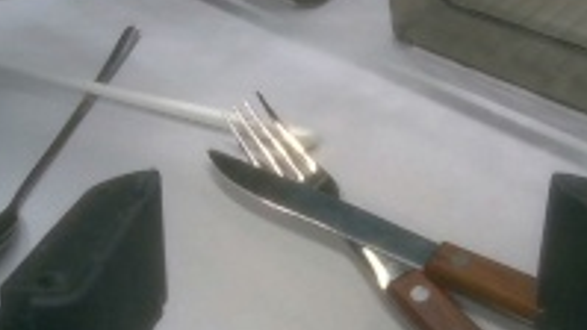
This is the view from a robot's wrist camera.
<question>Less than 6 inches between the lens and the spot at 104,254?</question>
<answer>yes</answer>
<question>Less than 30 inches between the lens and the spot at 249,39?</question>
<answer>yes</answer>
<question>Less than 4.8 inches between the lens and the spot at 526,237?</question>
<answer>no</answer>
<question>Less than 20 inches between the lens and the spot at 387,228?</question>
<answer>yes</answer>
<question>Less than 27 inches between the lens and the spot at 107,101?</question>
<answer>yes</answer>
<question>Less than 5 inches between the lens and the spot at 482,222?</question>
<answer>no</answer>
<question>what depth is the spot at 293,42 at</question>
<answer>Estimated at 12.9 inches.</answer>
